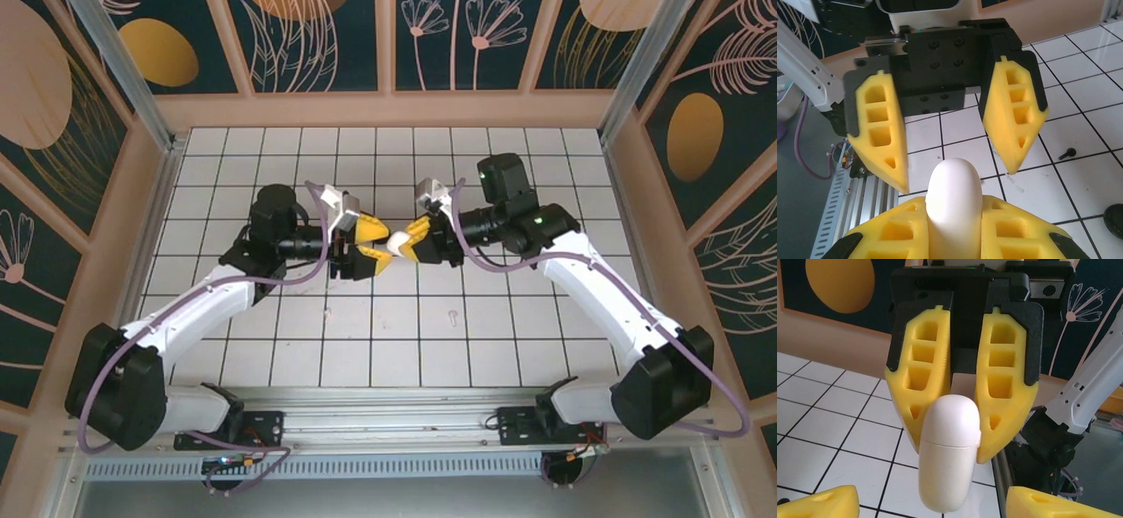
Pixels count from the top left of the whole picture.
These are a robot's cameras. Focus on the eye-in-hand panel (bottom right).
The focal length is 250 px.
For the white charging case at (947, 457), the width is 0.021 m.
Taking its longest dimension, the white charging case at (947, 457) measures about 0.045 m.
